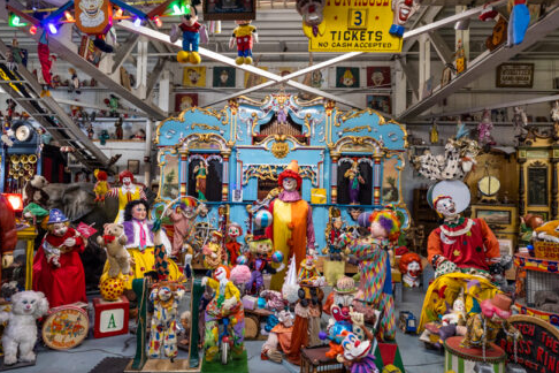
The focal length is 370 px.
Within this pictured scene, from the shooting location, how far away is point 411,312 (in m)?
5.31

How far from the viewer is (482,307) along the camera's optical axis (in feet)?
10.5

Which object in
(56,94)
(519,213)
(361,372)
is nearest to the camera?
(361,372)

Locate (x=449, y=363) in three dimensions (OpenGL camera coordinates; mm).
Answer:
(1504, -1570, -3332)

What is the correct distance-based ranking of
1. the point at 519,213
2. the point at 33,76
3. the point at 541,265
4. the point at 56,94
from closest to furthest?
the point at 541,265, the point at 33,76, the point at 519,213, the point at 56,94

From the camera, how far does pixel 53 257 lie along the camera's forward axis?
436cm

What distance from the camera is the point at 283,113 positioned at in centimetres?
845

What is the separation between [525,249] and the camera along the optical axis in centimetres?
425

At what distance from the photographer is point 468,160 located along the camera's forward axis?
15.5 ft

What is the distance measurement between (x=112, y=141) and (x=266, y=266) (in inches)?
337

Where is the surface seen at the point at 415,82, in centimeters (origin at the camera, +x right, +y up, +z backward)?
(382, 292, -1057)

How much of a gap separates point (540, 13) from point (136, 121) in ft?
34.3

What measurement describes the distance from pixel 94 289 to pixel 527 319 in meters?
6.08

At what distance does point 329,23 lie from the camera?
3.84 m

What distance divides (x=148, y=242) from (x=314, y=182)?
435cm

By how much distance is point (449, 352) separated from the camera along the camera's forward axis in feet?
10.9

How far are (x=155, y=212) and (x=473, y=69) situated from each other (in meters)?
5.66

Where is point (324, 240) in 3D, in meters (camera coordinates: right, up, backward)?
(1.00, -1.18, -8.21)

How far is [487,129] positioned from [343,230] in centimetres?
394

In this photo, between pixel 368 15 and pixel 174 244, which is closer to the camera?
pixel 368 15

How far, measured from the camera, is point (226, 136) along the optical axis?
27.4 feet

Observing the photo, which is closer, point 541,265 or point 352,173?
point 541,265
